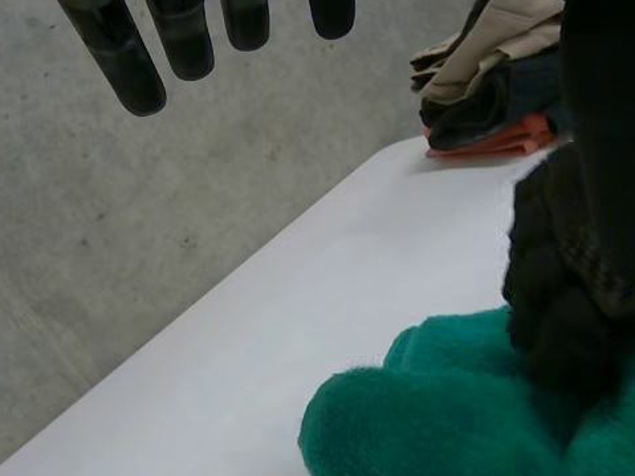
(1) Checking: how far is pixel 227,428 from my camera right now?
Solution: I'd estimate 410 millimetres.
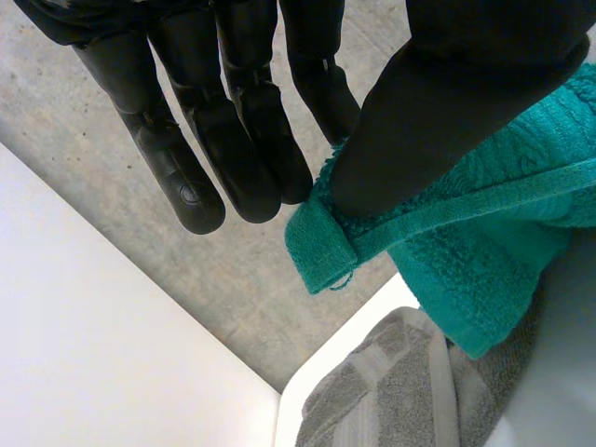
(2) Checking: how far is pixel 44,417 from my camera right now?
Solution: I'd estimate 341 millimetres.
